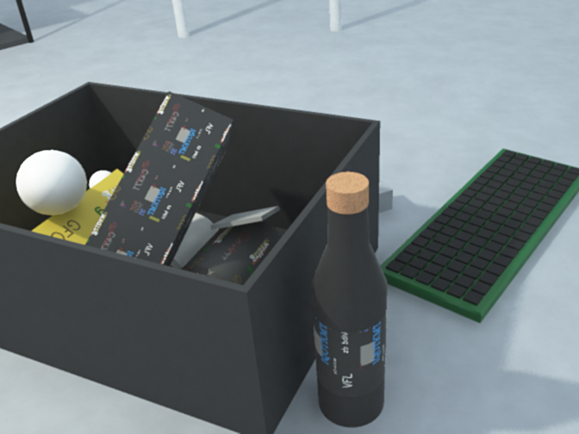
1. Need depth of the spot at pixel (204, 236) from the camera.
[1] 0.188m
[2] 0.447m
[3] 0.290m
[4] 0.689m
4
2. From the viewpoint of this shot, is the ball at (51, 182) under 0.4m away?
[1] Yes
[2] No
2
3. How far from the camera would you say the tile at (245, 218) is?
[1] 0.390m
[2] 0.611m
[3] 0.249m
2
